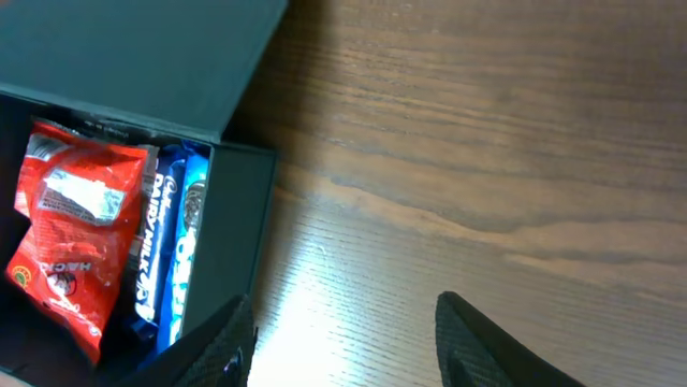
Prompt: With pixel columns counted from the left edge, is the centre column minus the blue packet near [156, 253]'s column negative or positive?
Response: positive

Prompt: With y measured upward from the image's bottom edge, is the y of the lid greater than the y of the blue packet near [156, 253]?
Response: yes

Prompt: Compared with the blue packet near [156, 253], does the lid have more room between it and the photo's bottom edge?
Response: yes

